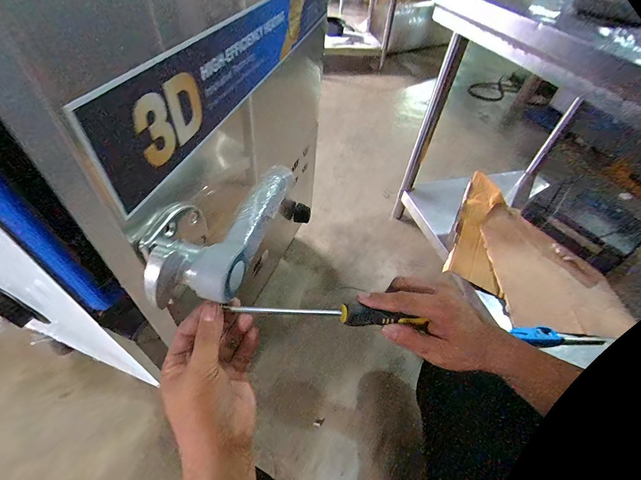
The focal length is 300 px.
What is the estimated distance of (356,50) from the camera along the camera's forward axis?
251.1 centimetres

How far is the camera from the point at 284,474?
681mm

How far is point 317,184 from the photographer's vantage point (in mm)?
1345

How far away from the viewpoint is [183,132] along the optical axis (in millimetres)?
244

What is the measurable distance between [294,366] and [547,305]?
2.528 ft

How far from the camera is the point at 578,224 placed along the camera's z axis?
1.015 m

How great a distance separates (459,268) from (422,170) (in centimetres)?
123.2

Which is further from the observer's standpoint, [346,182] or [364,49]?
[364,49]

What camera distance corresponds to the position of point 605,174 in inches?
36.77

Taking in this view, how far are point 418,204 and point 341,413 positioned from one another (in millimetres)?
741

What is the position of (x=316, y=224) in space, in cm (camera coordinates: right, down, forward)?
(-1.6, -6.1, 117.3)

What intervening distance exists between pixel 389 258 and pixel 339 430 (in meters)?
0.593

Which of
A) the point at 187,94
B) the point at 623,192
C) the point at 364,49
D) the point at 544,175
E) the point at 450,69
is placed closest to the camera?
the point at 187,94

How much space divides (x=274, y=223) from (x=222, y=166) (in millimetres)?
524

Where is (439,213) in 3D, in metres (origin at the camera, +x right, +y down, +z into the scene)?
(0.423, -0.094, 1.084)

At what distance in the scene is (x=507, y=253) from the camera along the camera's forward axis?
0.967 m

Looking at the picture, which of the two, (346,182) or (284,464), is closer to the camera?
(284,464)

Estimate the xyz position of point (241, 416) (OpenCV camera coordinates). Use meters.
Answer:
(-0.069, 0.154, 0.265)

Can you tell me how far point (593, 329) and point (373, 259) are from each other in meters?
0.677

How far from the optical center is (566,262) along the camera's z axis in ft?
3.144

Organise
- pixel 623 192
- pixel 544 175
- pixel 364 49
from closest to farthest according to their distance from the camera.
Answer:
pixel 623 192
pixel 544 175
pixel 364 49

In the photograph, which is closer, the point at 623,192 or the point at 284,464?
the point at 284,464

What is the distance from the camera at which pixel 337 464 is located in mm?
704
